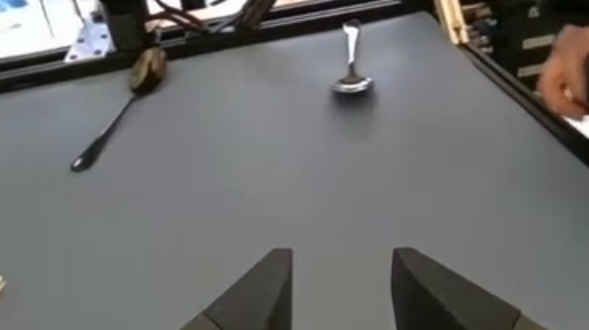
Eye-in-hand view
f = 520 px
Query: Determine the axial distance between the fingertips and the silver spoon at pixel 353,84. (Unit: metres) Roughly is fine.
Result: 0.42
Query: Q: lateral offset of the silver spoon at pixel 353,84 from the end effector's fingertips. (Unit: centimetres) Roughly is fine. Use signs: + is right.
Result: 5
